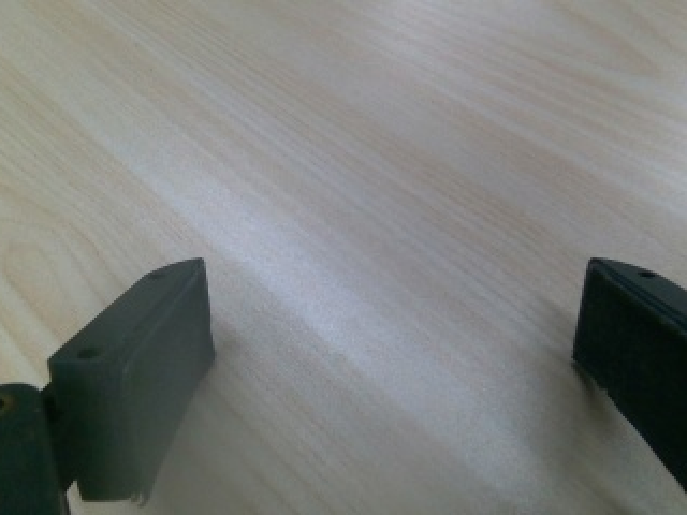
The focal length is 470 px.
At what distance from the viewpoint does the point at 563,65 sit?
144 millimetres

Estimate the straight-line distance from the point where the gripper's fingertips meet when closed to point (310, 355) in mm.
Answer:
26

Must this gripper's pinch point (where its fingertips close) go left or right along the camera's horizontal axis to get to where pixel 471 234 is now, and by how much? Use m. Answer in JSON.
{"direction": "right", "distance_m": 0.021}

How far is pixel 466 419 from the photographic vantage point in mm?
95

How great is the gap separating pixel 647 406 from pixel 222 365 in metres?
0.080

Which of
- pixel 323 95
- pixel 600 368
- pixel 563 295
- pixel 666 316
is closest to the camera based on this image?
pixel 666 316

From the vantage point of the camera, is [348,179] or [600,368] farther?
[348,179]

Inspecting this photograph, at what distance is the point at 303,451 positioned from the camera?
0.308 ft

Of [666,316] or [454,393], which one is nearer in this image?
[666,316]

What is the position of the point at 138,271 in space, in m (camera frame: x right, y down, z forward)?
(-0.050, 0.003, 0.114)

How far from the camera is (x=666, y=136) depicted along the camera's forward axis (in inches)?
5.09

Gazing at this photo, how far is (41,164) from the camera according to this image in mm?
131

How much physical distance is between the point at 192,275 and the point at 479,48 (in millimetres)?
119

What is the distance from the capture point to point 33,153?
0.133m

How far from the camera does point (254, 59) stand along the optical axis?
0.488ft

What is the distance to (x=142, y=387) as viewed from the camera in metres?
0.065

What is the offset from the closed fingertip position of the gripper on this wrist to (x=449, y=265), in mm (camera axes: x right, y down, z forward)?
(14, -5, 0)

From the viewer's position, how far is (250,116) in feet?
0.449

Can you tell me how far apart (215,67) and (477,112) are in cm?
8.2

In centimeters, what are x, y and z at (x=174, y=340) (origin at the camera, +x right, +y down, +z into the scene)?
(-2.7, 1.3, 7.5)

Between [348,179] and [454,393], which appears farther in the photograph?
[348,179]

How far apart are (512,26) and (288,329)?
12.5 centimetres

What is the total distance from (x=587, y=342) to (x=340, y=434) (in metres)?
0.053

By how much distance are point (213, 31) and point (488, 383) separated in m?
0.139

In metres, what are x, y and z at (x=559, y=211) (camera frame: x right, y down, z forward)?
(0.056, -0.012, 0.119)

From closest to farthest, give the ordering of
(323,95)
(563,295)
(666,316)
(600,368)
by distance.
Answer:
(666,316) → (600,368) → (563,295) → (323,95)

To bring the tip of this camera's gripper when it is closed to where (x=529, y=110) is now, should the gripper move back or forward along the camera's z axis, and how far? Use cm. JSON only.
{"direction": "forward", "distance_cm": 2.3}
